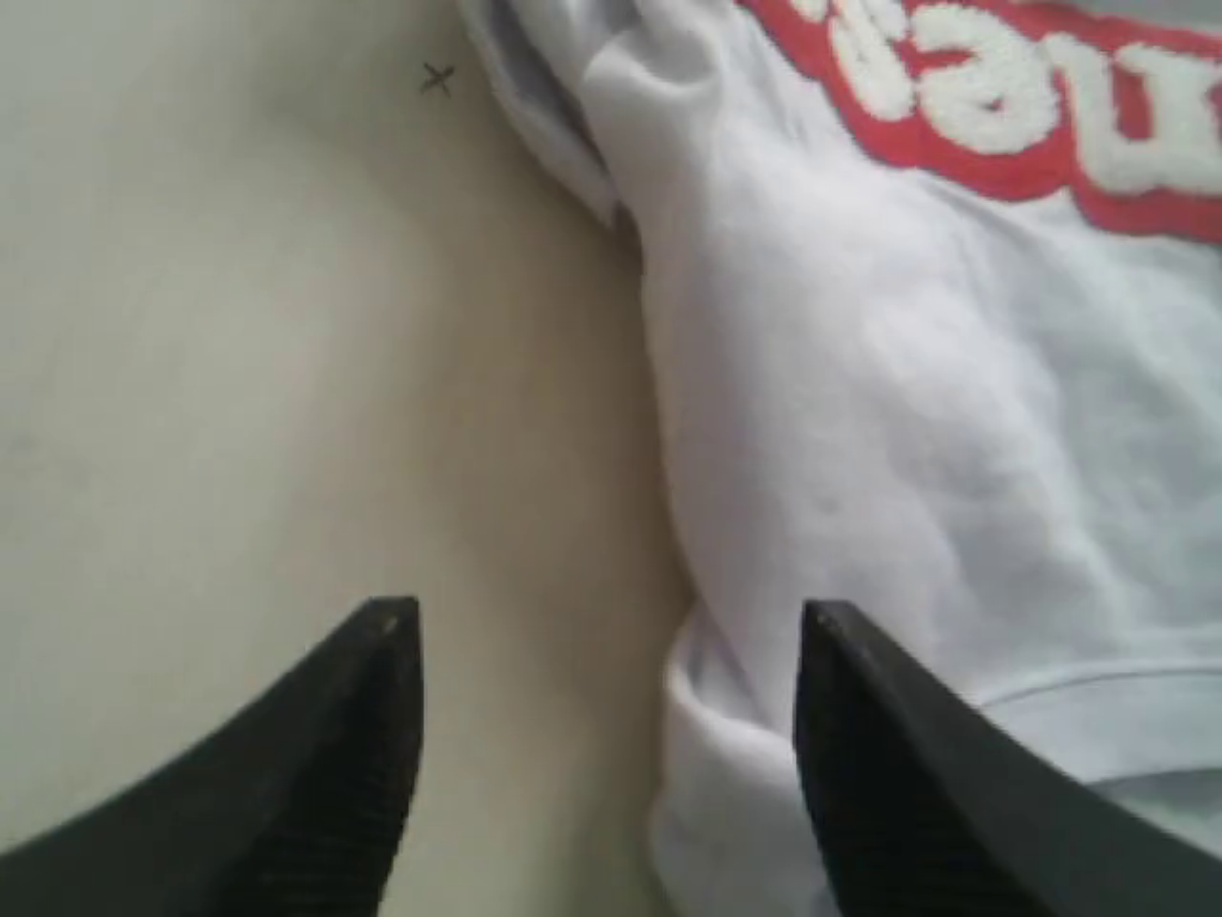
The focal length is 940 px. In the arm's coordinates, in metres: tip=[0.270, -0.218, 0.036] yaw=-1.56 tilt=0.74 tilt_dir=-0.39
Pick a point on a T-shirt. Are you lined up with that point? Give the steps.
T-shirt: at (927, 220)
Going straight down, the gripper lands at: (509, 682)
Gap right in the image ~ 0.075 m
Gap up in the image ~ 0.090 m
Image right, in the arm's axes = (cos(yaw), sin(yaw)) = (cos(-1.56), sin(-1.56)) = (0.011, -1.000)
Image up, in the arm's axes = (-sin(yaw), cos(yaw)) = (1.000, 0.011)
Move = gap right * image right + gap up * image up = 0.075 * (0.011, -1.000) + 0.090 * (1.000, 0.011) = (0.091, -0.074) m
New position = tip + move = (0.270, -0.218) + (0.091, -0.074) = (0.361, -0.292) m
Length of the move = sqrt(0.091**2 + (-0.074)**2) = 0.117 m
Lined up (within 0.02 m)? 0.117 >= 0.02, so no
